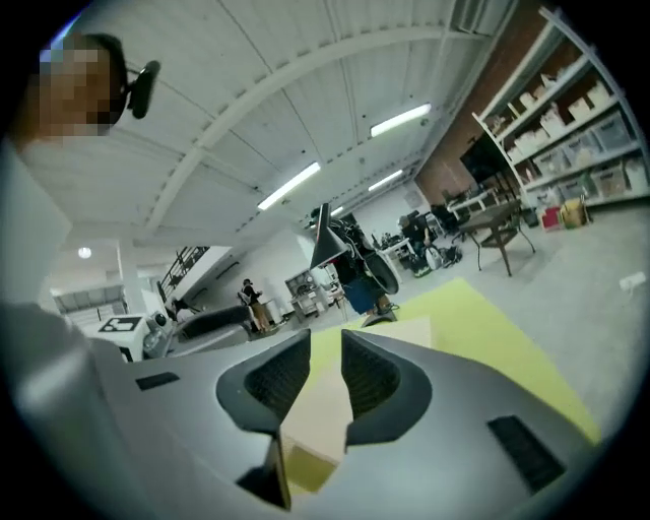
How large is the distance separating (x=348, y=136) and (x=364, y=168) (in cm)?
157.7

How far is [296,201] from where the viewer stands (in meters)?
3.838

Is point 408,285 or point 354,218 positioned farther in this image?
point 354,218

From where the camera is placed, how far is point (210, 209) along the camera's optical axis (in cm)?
236.3

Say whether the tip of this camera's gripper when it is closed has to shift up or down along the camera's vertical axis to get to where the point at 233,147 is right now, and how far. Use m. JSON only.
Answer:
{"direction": "up", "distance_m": 1.480}

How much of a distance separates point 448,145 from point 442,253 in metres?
3.090

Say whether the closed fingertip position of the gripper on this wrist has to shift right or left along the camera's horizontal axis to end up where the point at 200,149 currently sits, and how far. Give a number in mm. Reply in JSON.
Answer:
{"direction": "left", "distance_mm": 1305}

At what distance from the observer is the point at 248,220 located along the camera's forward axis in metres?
3.458

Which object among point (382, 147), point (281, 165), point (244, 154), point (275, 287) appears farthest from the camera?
point (275, 287)

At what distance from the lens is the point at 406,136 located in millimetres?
3000

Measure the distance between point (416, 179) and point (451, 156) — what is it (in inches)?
84.02

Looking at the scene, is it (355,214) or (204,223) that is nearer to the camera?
(204,223)

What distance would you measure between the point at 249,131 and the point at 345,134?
1.681 meters

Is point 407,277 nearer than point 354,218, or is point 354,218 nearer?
point 407,277

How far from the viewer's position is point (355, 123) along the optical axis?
2106mm

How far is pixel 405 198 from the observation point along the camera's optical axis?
511.9 cm

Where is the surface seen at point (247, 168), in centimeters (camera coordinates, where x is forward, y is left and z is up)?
(202.0, 117.9, 137.9)

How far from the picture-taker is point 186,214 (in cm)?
207.1

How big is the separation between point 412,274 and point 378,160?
3.185 meters

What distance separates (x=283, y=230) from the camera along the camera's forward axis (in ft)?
15.499

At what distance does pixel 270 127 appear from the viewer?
1.574m

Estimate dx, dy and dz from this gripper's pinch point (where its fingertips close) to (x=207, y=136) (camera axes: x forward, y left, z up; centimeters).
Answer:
(101.6, 121.7, 132.9)

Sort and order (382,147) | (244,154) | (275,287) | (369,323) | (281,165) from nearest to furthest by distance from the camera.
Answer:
(369,323), (244,154), (281,165), (382,147), (275,287)

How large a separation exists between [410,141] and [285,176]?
3594 millimetres

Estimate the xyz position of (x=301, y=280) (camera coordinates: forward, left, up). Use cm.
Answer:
(456.9, 68.9, -70.7)

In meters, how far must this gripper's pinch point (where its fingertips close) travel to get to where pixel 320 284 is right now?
4.091

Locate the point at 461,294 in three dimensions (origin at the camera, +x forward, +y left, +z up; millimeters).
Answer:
(373, -426, -113)
